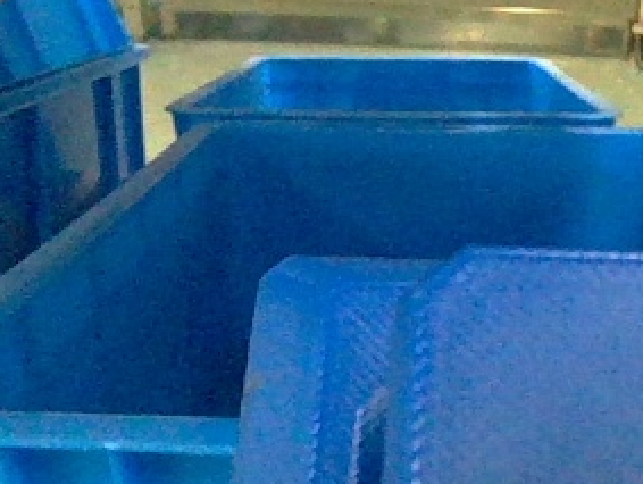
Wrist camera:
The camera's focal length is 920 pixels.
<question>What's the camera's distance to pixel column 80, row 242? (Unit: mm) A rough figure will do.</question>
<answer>approx. 353mm</answer>
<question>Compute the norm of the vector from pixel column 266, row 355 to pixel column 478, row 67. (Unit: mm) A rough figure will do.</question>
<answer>approx. 989mm</answer>
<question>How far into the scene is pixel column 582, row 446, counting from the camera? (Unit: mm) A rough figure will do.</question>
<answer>approx. 59mm</answer>
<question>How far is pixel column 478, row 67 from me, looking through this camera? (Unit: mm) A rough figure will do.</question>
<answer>approx. 1022mm</answer>
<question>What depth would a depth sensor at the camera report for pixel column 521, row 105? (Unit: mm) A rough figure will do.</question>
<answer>approx. 1010mm</answer>
